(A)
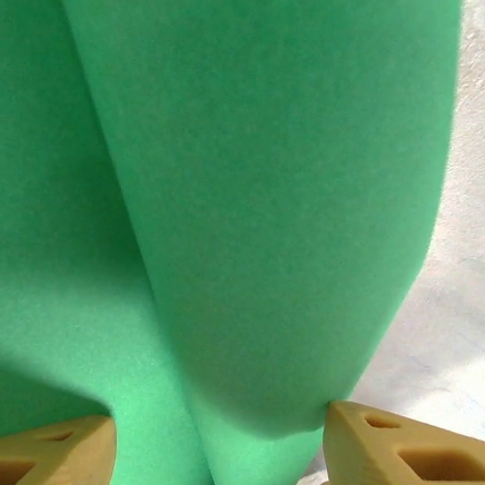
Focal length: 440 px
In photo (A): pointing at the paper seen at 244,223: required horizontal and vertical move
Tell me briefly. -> 0.6 cm to the right and 4.7 cm up, roughly.
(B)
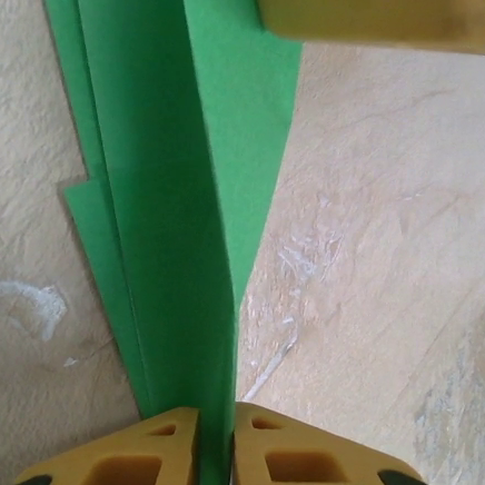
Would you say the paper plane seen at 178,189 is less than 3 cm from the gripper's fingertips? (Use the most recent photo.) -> no
